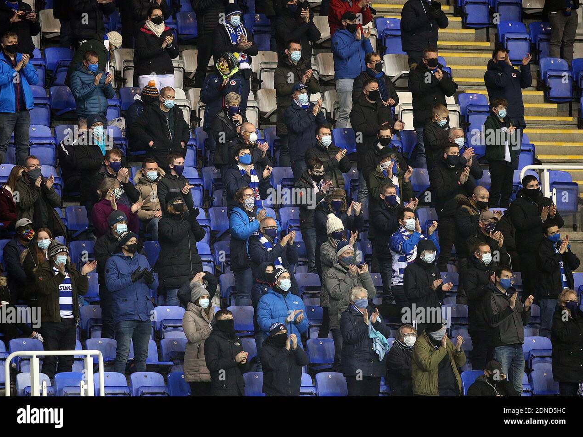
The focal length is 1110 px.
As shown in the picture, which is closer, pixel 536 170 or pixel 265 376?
pixel 265 376

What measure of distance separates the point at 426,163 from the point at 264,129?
195 centimetres

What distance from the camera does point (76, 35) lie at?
43.2ft

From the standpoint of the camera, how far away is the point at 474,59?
14.9 metres

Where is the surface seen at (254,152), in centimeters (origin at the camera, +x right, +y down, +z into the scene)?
(-40, -72, 1229)

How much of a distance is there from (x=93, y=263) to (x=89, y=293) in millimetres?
520

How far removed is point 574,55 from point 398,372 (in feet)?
20.9

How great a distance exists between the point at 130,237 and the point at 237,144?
1840 millimetres

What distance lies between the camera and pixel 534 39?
49.6ft

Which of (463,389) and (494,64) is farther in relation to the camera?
(494,64)

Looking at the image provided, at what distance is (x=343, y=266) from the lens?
11.4 metres

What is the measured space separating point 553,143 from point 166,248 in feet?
18.3

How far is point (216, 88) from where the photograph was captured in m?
12.8

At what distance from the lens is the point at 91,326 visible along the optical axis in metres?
11.3

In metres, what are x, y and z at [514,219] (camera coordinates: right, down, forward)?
(2.43, 0.01, 12.17)

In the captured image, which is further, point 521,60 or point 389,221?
point 521,60

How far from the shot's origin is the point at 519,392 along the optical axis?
1120 cm

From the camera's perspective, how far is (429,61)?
13313 mm

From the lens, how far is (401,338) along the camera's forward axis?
10992 millimetres

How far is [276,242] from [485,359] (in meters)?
2.46

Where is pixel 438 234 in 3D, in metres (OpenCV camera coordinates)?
(1.62, 0.17, 12.27)
